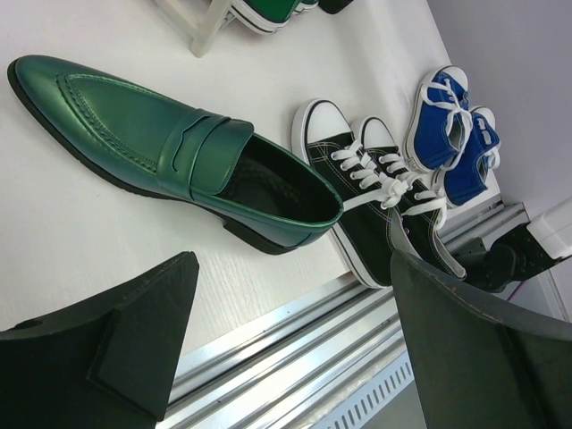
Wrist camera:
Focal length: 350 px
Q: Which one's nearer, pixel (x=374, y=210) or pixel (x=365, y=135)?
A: Pixel (x=374, y=210)
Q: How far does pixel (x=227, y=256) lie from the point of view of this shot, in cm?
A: Approximately 36.6 cm
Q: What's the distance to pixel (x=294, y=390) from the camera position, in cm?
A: Approximately 37.2 cm
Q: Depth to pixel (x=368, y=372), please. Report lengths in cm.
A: Approximately 42.7 cm
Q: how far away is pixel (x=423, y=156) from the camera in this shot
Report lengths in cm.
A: Approximately 53.5 cm
